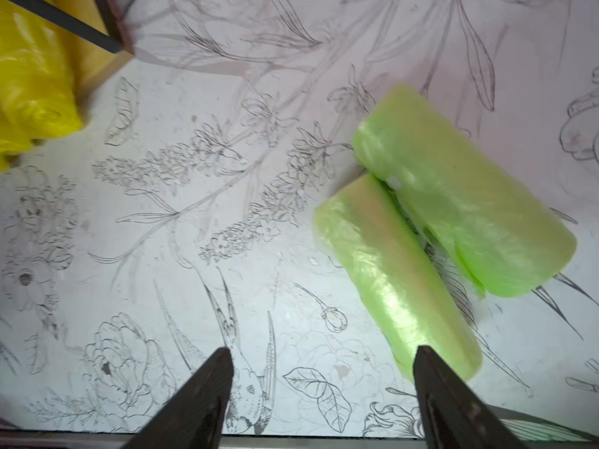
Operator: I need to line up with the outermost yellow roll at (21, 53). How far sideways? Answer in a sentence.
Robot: I need to move sideways to line up with the outermost yellow roll at (21, 53), and the move is 25.2cm to the left.
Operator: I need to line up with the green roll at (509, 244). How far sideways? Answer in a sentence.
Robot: I need to move sideways to line up with the green roll at (509, 244), and the move is 10.3cm to the right.
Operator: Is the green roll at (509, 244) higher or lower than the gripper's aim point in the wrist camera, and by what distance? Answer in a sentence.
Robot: The TCP, moving up or down in the tool frame to center on the green roll at (509, 244), needs to go 1.1cm up.
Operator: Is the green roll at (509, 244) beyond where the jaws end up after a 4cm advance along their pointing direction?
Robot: Yes
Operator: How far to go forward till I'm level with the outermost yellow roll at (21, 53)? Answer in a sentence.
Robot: Along the gripper's pointing direction, the outermost yellow roll at (21, 53) lies ahead of the fingertips by 18.1cm.
